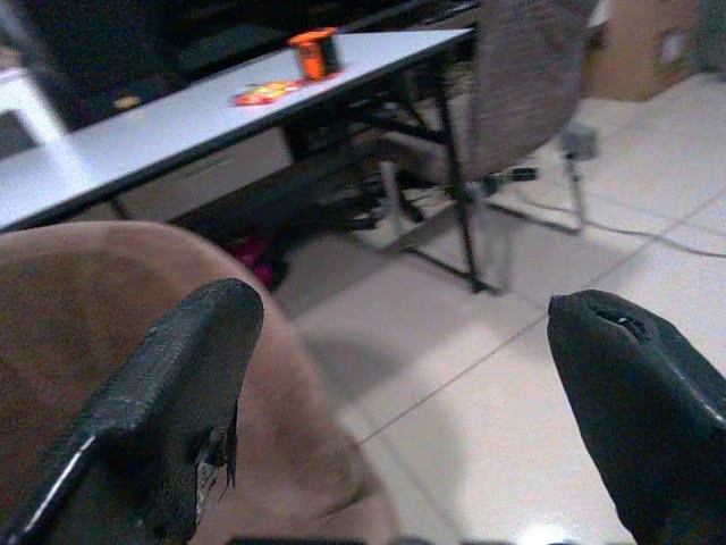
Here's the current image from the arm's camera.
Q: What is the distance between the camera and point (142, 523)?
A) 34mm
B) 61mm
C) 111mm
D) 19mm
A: B
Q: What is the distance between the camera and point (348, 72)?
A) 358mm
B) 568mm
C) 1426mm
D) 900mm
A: D
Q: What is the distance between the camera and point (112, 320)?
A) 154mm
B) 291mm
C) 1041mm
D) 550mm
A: D
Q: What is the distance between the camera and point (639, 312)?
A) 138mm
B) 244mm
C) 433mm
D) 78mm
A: D
